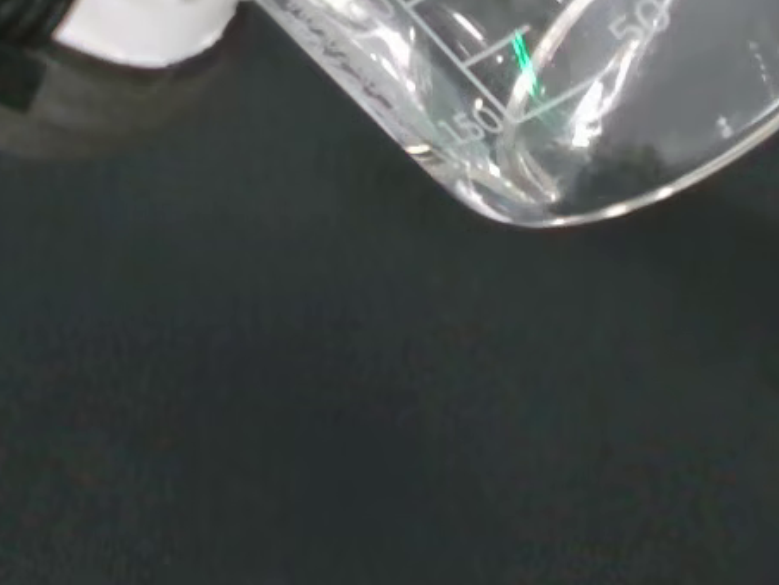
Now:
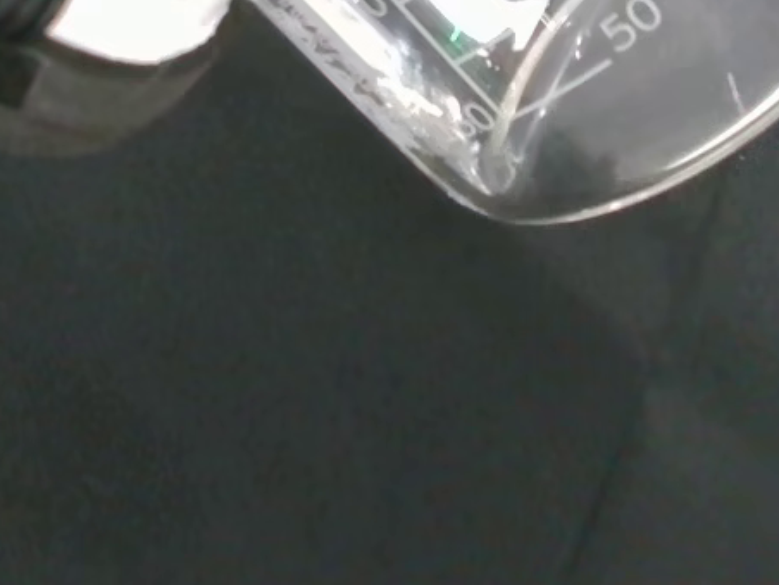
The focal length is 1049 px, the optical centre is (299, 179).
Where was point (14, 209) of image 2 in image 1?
[114, 226]
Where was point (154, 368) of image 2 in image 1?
[287, 368]
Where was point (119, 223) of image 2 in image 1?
[224, 223]
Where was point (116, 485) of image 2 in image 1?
[267, 497]
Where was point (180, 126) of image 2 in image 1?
[272, 116]
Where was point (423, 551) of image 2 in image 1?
[640, 537]
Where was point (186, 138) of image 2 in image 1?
[281, 127]
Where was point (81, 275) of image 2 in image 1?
[193, 282]
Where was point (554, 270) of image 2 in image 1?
[736, 200]
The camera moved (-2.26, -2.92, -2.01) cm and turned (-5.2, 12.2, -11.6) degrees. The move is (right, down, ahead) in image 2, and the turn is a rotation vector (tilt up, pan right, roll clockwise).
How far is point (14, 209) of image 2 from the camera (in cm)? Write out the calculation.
Match in image 1: (114, 226)
Lens distortion: small
Corrected for the turn = (114, 226) rotated by (5.2, -12.2, 11.6) degrees = (-124, 67)
Parallax in y = 67 − 209 = -142 px
Pixels from centre = 67 − 179 = -112 px
Depth = (focal length × move down − pixels from centre × move ahead) / parallax = (1049 × (-2.92) − (-112) × (-2.01)) / (-142) = (-3063.08 − 225.12) / (-142) = -3288.2 / (-142) = 23.2 cm
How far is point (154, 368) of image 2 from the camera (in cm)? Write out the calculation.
Match in image 1: (287, 368)
Lens distortion: small
Corrected for the turn = (287, 368) rotated by (5.2, -12.2, 11.6) degrees = (33, 246)
Parallax in y = 246 − 368 = -122 px
Pixels from centre = 246 − 179 = 67 px
Depth = (focal length × move down − pixels from centre × move ahead) / parallax = (1049 × (-2.92) − 67 × (-2.01)) / (-122) = (-3063.08 − (-134.67)) / (-122) = -2928.41 / (-122) = 24.0 cm
